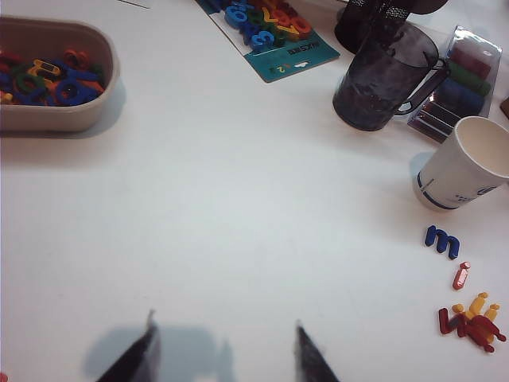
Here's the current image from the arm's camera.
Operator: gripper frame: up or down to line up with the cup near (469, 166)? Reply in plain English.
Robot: In the gripper's own frame, the vertical direction toward the cup near (469, 166) is down.
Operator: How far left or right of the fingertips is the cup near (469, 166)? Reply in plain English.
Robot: It comes to 19.3 cm right.
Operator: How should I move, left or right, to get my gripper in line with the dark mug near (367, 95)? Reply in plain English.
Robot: From what I can see, right.
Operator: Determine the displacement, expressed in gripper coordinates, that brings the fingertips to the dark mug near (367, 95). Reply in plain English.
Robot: You'd move 12.0 cm right, 3.8 cm down and 33.2 cm forward.
